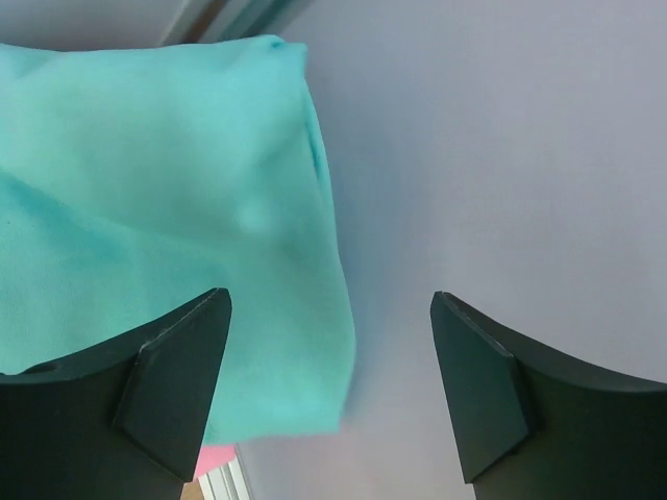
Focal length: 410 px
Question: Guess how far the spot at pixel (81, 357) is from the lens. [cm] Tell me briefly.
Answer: Seen from the camera, the spot at pixel (81, 357) lies at a depth of 8 centimeters.

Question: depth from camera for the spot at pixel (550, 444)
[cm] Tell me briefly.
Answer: The camera is separated from the spot at pixel (550, 444) by 7 centimeters.

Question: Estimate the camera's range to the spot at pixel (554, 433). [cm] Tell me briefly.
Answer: Measured from the camera, the spot at pixel (554, 433) is 7 centimeters away.

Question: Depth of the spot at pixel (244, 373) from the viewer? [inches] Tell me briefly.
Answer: The spot at pixel (244, 373) appears at a camera distance of 8 inches.

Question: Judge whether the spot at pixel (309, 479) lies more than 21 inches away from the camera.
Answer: no

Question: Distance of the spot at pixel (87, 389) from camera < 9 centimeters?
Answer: yes

